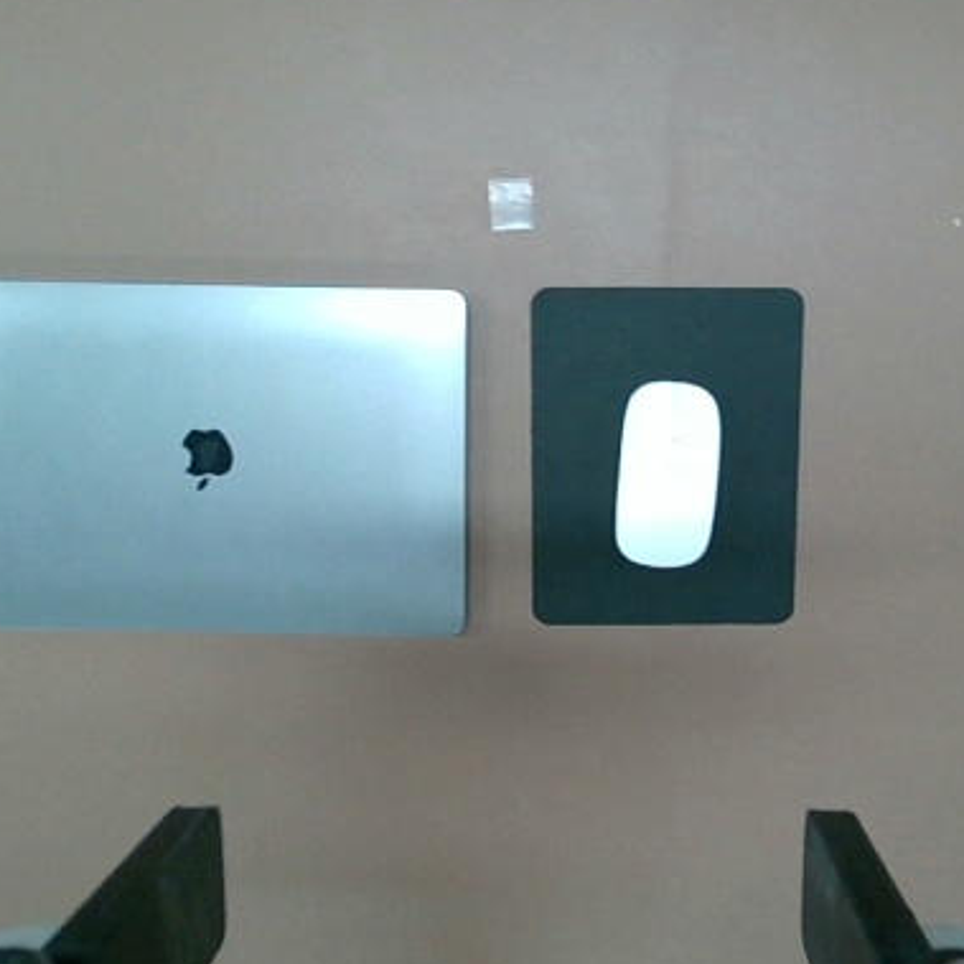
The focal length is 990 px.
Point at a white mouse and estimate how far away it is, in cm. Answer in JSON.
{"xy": [675, 423], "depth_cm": 59.8}
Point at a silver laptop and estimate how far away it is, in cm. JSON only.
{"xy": [194, 456], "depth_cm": 58.8}
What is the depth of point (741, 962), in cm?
65.2
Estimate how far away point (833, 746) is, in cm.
63.1
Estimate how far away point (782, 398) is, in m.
0.597
